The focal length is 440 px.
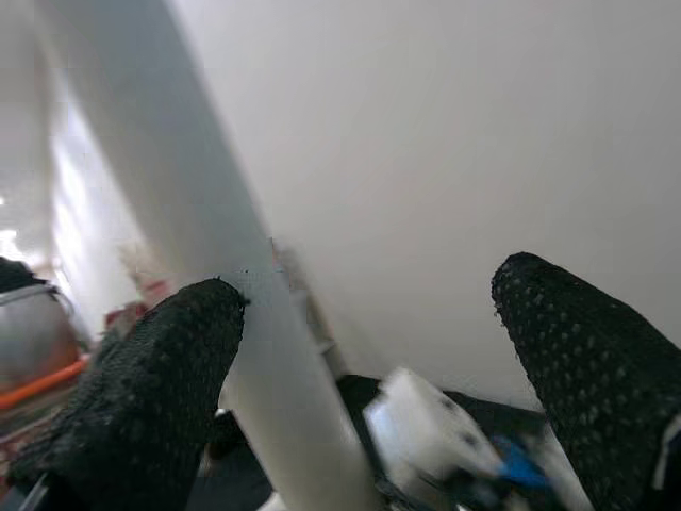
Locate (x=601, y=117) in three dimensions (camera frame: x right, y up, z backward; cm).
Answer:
(26.7, 14.2, -45.2)

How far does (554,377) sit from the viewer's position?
0.08m

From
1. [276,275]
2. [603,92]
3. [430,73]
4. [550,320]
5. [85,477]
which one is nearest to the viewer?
[85,477]

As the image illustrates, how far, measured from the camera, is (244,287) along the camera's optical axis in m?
0.10

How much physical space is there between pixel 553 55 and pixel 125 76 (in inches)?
19.14

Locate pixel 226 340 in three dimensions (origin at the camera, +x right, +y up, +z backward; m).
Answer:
(-0.026, -0.018, -0.091)

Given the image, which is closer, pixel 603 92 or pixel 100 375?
pixel 100 375

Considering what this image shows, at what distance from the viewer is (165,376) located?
6.5 cm

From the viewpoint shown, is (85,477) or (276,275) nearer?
(85,477)

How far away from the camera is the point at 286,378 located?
0.11 metres

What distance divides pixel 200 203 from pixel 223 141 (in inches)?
0.72

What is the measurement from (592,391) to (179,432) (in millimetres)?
66

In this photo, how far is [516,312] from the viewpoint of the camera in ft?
0.30

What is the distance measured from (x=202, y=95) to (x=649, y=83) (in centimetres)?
46.0

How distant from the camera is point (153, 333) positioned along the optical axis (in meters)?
0.07

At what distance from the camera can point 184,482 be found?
0.07 m

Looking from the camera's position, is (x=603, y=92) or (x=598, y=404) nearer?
(x=598, y=404)

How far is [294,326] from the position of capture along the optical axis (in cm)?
11.6

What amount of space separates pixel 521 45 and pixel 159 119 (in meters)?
0.50

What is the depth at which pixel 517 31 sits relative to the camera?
477mm

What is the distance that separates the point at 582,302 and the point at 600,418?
0.02 meters

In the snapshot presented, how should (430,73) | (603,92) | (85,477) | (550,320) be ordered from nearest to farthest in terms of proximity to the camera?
(85,477) → (550,320) → (603,92) → (430,73)

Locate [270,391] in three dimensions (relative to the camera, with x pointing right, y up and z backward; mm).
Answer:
(-20, -36, -111)
